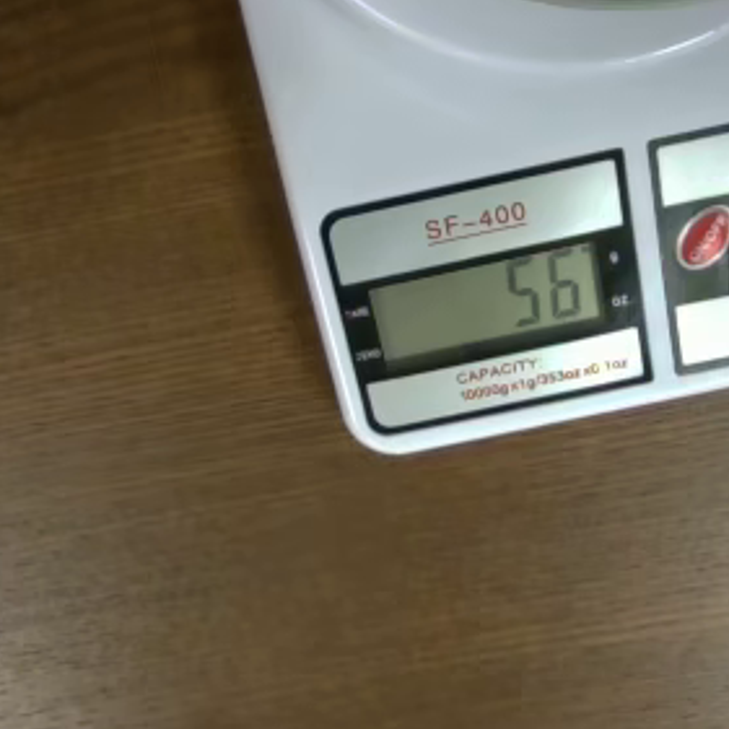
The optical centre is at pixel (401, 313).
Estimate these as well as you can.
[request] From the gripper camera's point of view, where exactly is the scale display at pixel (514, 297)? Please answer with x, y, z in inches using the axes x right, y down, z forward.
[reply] (1.0, -0.1, 7.6)
